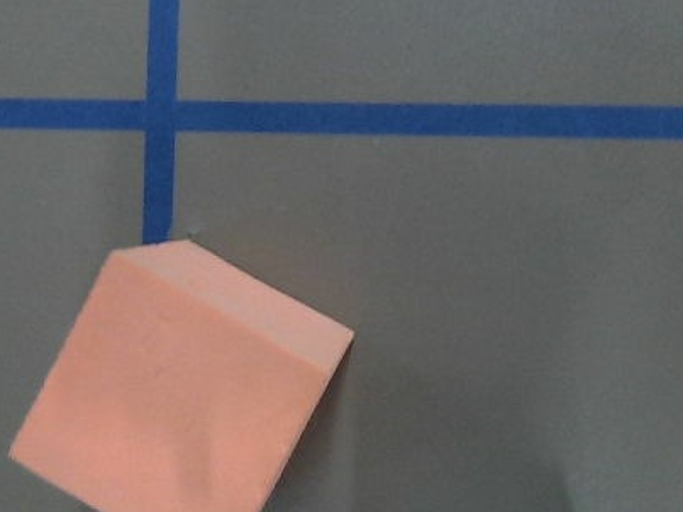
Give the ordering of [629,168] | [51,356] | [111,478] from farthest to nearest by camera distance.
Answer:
[51,356] > [629,168] > [111,478]

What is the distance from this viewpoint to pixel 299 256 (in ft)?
0.81

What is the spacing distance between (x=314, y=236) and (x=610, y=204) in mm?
91

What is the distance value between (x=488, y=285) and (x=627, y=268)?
0.04m

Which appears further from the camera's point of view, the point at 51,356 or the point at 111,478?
the point at 51,356

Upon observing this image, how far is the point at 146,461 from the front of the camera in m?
0.20

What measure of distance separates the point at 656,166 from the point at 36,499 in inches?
8.88

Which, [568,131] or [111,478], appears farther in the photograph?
[568,131]

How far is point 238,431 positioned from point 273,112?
103 millimetres

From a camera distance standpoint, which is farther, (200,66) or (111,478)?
(200,66)

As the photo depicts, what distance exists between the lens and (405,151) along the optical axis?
24.2 centimetres

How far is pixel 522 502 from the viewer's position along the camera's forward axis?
9.62 inches

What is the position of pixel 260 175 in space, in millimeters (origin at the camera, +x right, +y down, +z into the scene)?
(-26, -26, 248)

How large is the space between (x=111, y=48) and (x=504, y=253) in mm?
142

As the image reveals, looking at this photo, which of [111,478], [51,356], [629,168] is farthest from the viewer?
[51,356]

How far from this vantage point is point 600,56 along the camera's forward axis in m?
0.23

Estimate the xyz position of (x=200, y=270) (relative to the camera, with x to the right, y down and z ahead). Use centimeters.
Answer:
(-4.0, 0.4, 22.2)

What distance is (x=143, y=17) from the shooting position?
0.25 m

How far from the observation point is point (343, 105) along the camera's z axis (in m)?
0.24

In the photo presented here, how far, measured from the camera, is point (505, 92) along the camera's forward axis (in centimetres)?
23.7

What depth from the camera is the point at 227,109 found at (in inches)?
9.76

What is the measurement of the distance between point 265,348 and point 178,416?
0.090 ft

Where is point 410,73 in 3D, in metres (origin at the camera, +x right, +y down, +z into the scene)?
(0.022, -0.057, 0.240)
